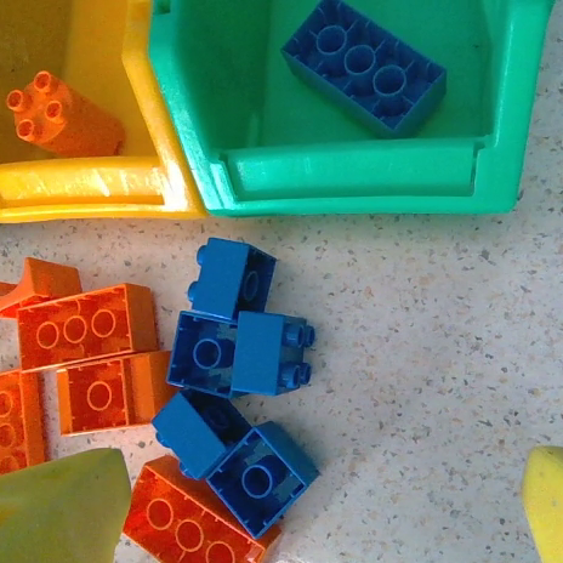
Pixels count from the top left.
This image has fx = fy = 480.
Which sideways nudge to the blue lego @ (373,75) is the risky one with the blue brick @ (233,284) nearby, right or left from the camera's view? left
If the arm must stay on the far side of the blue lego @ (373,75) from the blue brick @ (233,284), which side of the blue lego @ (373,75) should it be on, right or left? right
